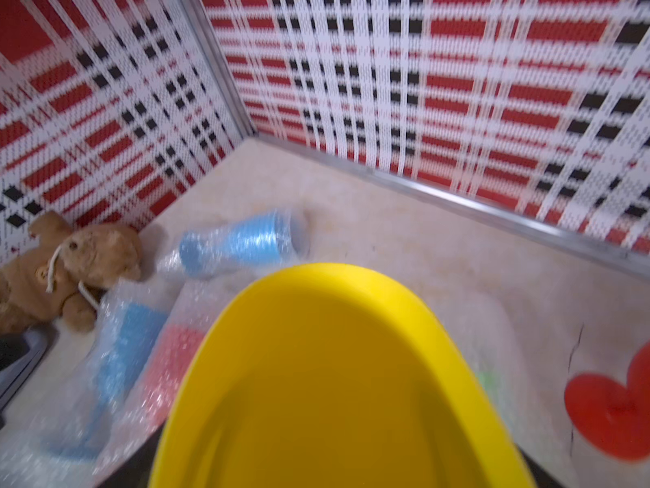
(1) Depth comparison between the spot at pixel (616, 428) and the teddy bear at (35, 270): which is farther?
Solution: The teddy bear at (35, 270).
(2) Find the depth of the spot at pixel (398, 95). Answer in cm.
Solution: 46.8 cm.
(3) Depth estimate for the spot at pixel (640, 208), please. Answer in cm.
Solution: 37.9 cm.
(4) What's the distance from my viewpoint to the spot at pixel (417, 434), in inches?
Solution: 3.1 in.
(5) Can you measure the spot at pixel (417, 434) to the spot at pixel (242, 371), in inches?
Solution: 2.2 in.
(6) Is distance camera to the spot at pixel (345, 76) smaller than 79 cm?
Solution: Yes.
